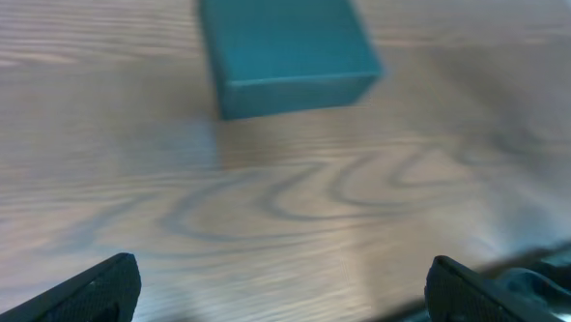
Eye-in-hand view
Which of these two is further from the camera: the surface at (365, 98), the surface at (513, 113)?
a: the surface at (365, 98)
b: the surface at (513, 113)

b

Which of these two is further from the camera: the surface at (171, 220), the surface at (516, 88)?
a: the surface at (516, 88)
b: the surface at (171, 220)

a

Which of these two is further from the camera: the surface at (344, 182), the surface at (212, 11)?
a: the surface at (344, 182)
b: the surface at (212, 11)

a

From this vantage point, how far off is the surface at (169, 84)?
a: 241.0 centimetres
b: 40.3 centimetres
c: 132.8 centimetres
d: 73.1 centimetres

b

